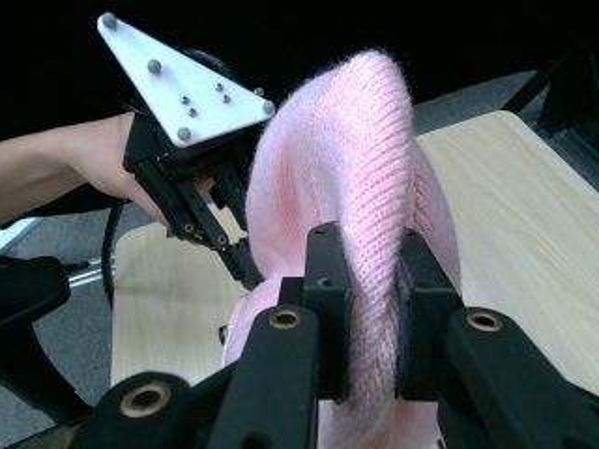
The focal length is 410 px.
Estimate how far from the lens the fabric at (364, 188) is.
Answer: 0.088 meters
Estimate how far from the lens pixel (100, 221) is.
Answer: 1.514 meters
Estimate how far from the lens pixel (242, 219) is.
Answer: 0.287 meters
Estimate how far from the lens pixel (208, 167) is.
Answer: 0.273 meters
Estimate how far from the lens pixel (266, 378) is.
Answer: 0.056 meters
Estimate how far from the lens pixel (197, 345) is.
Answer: 0.448 meters
